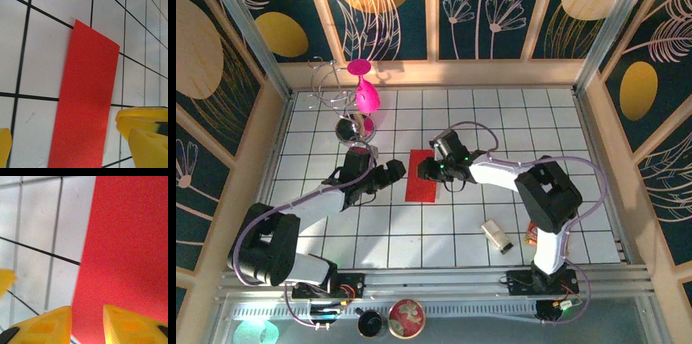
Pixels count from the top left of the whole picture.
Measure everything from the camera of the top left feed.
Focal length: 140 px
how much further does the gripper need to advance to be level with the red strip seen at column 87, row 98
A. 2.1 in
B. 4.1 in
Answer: B
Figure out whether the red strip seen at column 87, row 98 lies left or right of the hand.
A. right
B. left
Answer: A
